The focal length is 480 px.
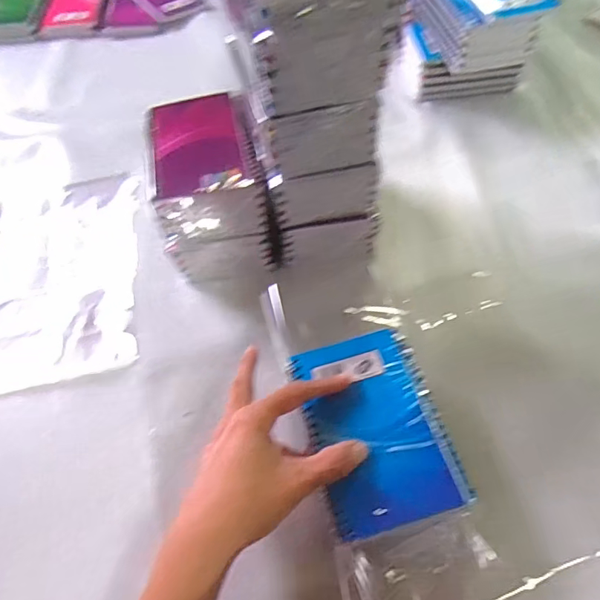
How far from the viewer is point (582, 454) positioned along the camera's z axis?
1.184 feet

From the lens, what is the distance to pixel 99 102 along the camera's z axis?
2.160 ft

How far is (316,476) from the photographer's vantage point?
11.47 inches

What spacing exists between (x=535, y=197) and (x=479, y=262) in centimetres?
11.5

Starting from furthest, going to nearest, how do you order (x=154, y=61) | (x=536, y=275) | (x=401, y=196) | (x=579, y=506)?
(x=154, y=61) > (x=401, y=196) > (x=536, y=275) > (x=579, y=506)

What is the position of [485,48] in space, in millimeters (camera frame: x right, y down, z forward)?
(204, -277, 525)

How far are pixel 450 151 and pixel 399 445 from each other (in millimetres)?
370

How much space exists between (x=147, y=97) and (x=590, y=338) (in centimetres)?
61.8

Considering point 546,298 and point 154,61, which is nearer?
point 546,298

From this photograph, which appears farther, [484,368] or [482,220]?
[482,220]

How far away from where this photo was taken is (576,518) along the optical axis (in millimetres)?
338

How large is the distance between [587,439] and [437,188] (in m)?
0.283

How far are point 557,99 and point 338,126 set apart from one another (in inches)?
15.12

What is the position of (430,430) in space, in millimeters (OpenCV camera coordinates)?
(89, 89, 325)

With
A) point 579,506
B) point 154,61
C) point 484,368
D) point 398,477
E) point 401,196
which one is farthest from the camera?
point 154,61

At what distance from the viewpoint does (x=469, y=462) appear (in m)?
0.357

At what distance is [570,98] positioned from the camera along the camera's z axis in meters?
0.588

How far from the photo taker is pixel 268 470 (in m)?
0.281

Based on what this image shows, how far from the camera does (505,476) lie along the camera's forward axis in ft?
1.160

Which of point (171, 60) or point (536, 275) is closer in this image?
point (536, 275)

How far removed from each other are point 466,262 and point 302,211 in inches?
6.84

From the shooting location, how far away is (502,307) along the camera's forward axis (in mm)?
435

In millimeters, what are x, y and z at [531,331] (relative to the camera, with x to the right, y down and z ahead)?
(204, 28, 420)
